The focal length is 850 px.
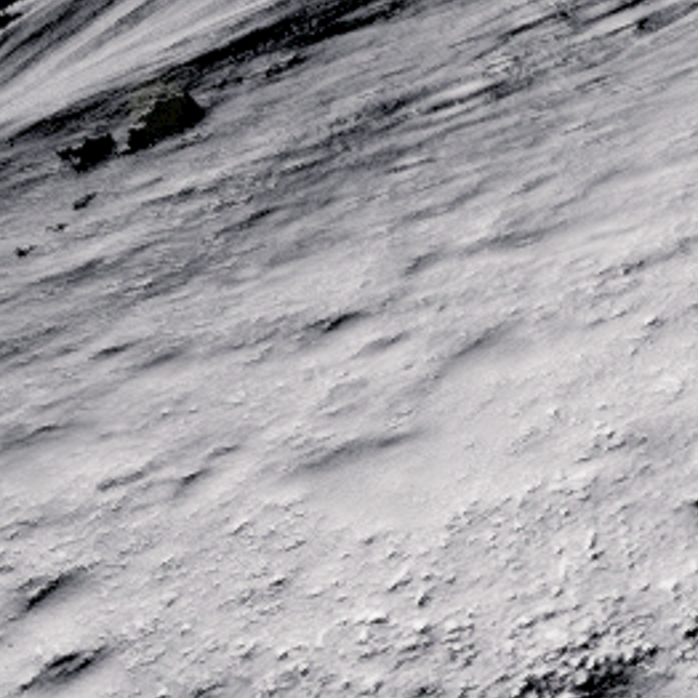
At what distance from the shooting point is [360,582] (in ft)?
17.6

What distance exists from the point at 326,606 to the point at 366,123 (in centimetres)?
1468

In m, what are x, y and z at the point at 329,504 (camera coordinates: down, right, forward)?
(1.08, -0.17, 6.28)

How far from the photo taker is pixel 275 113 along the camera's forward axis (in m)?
22.1

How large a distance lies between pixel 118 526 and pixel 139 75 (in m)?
29.0

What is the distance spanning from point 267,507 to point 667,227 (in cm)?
493

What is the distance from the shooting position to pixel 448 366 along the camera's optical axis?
25.0 ft

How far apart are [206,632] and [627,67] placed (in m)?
13.4

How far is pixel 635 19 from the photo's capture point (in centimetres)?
1792

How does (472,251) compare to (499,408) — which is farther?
(472,251)

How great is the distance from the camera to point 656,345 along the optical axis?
6.67 m

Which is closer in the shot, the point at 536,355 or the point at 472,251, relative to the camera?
the point at 536,355

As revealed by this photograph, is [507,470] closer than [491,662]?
No

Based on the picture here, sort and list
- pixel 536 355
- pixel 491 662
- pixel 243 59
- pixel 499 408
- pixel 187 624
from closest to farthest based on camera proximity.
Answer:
pixel 491 662, pixel 187 624, pixel 499 408, pixel 536 355, pixel 243 59

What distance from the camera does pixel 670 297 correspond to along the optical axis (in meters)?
7.29

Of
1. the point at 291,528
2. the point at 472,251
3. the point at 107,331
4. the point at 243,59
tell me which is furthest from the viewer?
the point at 243,59

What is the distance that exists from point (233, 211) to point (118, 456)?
823cm

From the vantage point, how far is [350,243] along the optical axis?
11.9 m

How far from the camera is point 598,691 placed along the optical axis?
412 centimetres

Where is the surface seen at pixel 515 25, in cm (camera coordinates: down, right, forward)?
(-820, 413, 2096)

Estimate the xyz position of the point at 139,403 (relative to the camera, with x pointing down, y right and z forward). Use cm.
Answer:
(55, -227, 915)

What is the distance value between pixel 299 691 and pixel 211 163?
54.3 ft

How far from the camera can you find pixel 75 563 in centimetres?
674
